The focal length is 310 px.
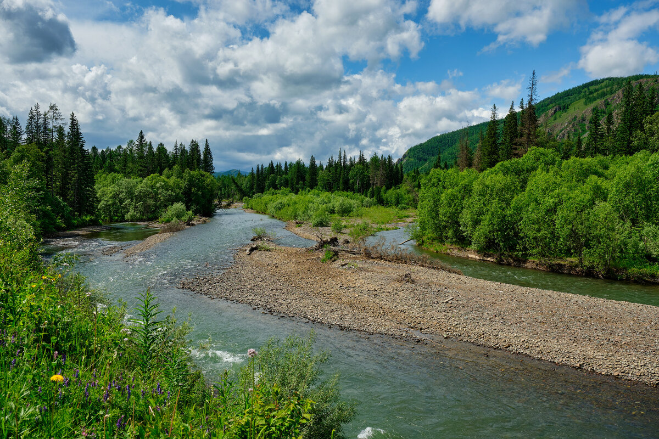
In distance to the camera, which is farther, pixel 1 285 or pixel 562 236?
pixel 562 236

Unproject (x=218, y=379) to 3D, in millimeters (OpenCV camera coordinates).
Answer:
(-3227, 4645, 9016)

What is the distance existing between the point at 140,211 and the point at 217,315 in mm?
52957

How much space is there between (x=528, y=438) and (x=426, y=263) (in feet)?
55.5

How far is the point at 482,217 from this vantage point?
103ft

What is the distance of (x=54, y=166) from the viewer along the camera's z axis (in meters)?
48.2

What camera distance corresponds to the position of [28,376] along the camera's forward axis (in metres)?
2.93

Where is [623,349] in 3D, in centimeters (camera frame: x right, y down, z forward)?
(1115, 493, 1180)

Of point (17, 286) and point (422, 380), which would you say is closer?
point (17, 286)

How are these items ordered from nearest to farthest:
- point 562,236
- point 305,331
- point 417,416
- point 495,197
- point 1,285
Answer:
point 1,285 → point 417,416 → point 305,331 → point 562,236 → point 495,197

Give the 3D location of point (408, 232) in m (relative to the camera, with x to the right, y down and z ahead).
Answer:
(10.72, 1.75, 42.25)

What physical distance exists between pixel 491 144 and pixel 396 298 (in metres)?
60.0

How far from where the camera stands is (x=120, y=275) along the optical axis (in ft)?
66.8

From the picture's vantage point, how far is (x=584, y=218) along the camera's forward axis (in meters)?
24.5

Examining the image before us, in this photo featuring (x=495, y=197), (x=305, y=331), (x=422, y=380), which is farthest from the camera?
(x=495, y=197)

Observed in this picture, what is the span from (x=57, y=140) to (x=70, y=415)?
222 feet

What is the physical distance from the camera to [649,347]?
39.0ft

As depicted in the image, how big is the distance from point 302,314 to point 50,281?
33.4 feet

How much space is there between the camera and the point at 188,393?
4887mm

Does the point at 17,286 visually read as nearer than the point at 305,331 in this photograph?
Yes

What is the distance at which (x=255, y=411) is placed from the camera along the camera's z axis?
3254mm

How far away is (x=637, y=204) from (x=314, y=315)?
96.6 ft

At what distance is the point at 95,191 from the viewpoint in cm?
5409
